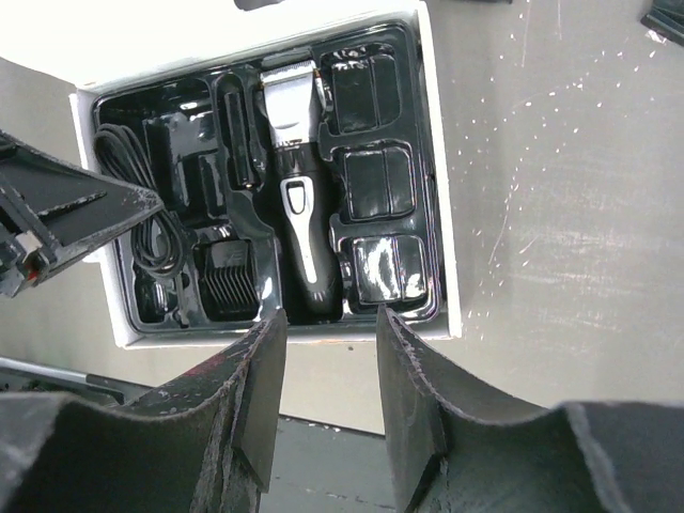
Input: need distance point <263, 232> to point <576, 162>
[inches]
Output: 8.8
Input: Please tell me the depth of point <553, 342> as seen from the camera. [inches]
Output: 12.1
Input: Please identify which of point <263, 232> and point <420, 74> is nearest the camera.
Output: point <420, 74>
